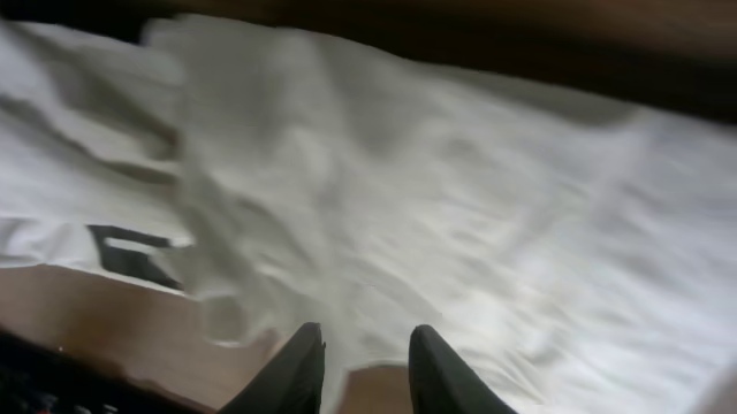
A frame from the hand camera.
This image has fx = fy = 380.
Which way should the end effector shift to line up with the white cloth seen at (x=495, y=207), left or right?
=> That's right.
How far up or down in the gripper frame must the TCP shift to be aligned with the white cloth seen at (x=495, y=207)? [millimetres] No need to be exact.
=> Target offset 3 mm up.
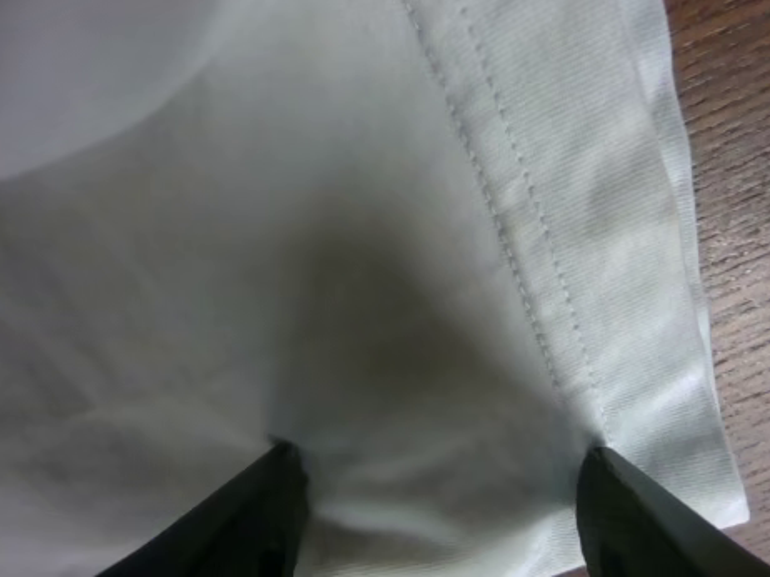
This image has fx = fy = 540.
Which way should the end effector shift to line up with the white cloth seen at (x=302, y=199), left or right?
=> That's left.
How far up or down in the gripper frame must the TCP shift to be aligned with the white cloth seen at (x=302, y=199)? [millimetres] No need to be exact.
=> Target offset 48 mm up.
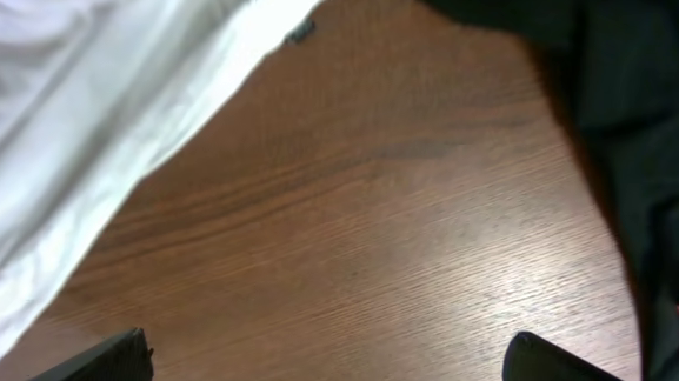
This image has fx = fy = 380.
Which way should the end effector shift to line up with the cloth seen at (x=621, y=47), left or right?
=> That's right.
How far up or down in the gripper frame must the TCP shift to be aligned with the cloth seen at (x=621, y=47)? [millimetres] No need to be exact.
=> Target offset 67 mm up.
